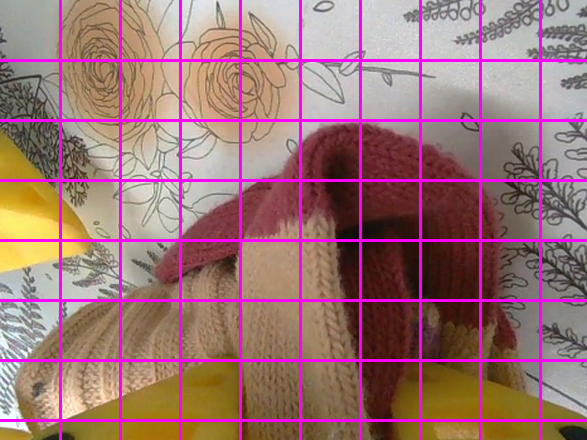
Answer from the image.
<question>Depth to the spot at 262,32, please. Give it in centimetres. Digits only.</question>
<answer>10.2</answer>
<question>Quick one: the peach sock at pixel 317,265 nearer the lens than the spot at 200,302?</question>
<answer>yes</answer>
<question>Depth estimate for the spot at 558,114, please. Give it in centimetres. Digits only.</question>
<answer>7.9</answer>
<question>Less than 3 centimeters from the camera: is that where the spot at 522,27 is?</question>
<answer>no</answer>
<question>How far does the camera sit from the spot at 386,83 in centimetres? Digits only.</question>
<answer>9.2</answer>
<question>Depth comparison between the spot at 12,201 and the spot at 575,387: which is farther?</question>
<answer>spot at 12,201</answer>
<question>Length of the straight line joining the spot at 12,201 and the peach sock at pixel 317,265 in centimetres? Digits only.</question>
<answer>9.7</answer>
